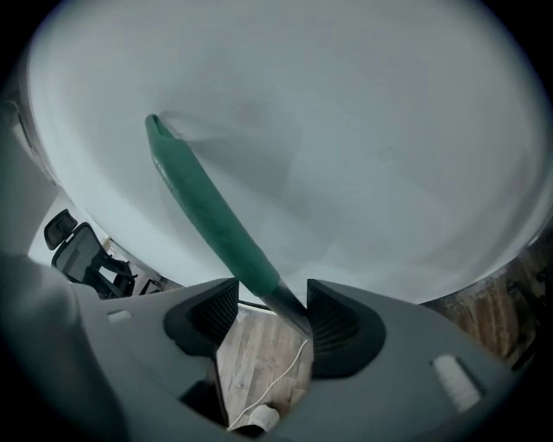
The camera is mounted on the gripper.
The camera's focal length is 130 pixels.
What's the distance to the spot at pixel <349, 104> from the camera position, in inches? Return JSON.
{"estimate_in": 2.2}
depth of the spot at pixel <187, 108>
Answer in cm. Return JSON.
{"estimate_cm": 7.5}
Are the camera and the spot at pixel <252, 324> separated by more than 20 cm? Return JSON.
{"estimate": true}
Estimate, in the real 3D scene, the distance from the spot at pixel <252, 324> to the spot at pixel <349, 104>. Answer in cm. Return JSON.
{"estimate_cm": 76.3}
